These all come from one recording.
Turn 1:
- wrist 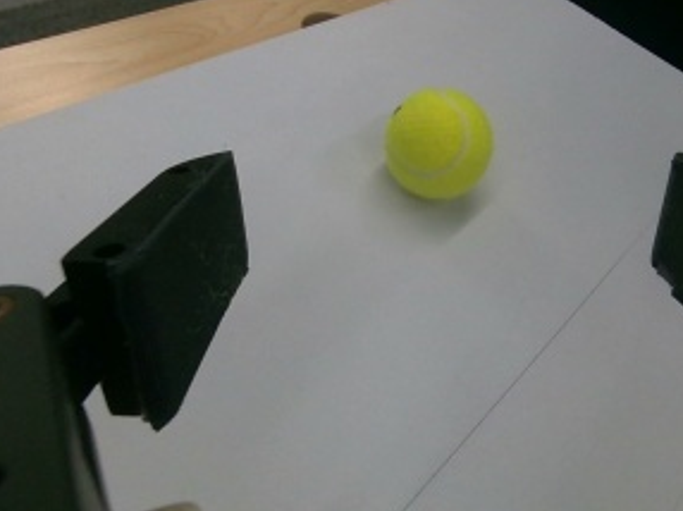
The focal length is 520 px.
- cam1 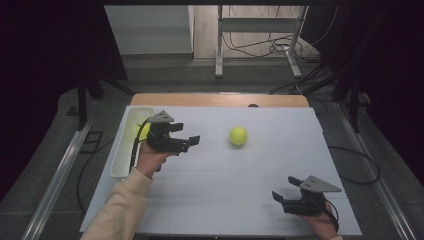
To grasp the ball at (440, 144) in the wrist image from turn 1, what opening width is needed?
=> Roughly 6.2 cm
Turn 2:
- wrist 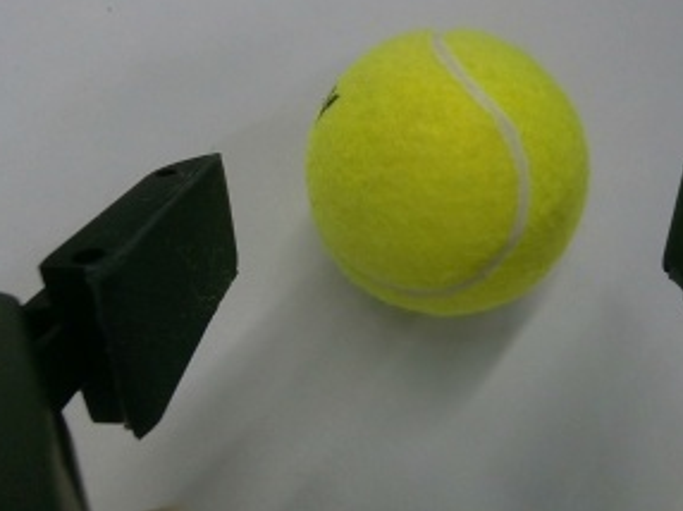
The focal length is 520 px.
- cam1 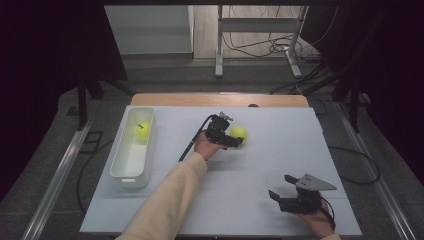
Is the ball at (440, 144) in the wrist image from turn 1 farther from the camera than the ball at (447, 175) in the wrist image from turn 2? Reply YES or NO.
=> YES
